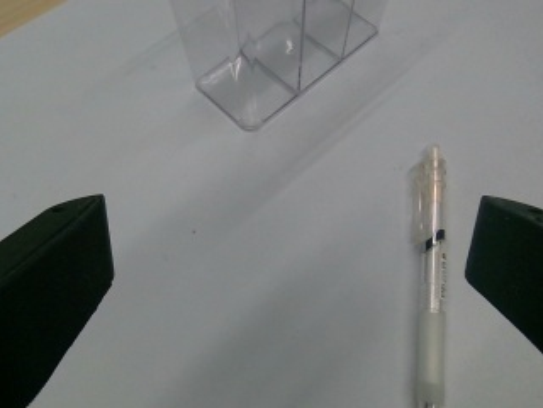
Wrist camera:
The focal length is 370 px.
distance from point column 289, row 79 to the organiser at pixel column 279, row 51 is roughly 2.6 centimetres
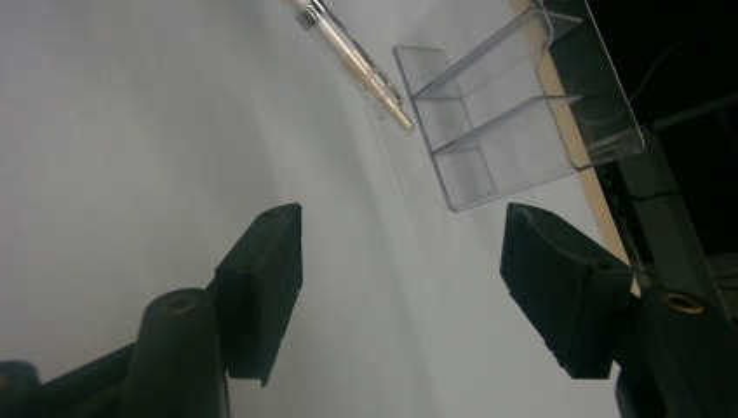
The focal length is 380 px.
distance from point column 441, row 242 to point column 362, row 208 is roughly 6.0 centimetres
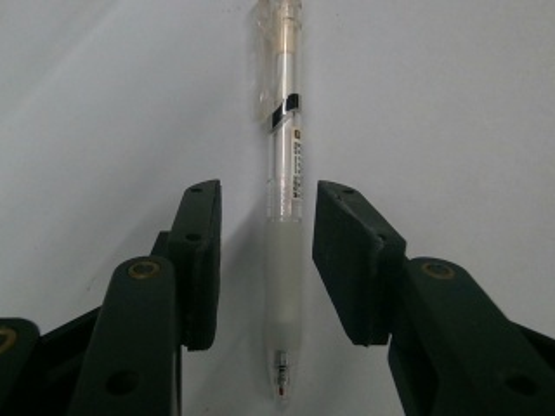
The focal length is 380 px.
distance from point column 208, row 174 to point column 77, row 226 is roughly 4.8 centimetres
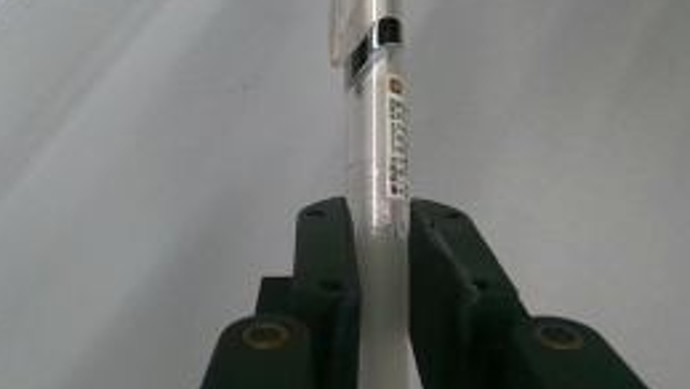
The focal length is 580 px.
distance from point column 611, row 65 to the pen at pixel column 379, row 190 is roughly 14.7 centimetres
